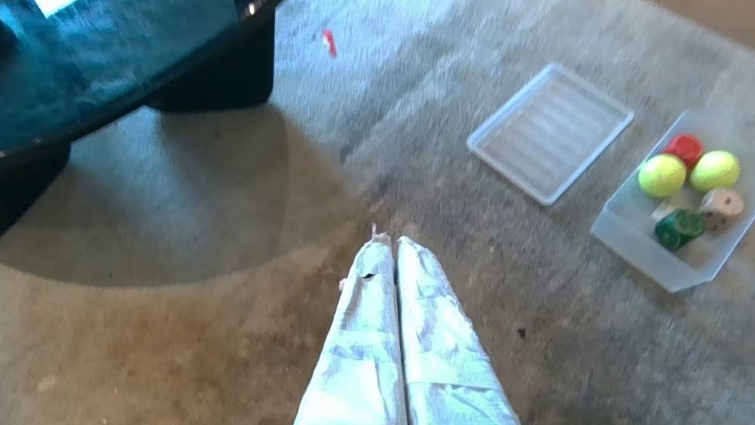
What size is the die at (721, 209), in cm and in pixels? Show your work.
Actual size ≈ 6.2 cm
Edges: (712, 190), (729, 225)
Apparent size = sqrt((729 - 712)^2 + (225 - 190)^2) = 39 px
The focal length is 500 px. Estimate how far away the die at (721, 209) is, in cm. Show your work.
Distance from the camera = focal length * actual size / apparent size = 500 * 6.2 / 39 = 79.5 cm
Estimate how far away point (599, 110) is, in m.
0.912
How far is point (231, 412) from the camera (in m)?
0.714
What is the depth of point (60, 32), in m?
0.399
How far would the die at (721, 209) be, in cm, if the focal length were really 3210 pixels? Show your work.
Distance from the camera = focal length * actual size / apparent size = 3210 * 6.2 / 39 = 510.3 cm
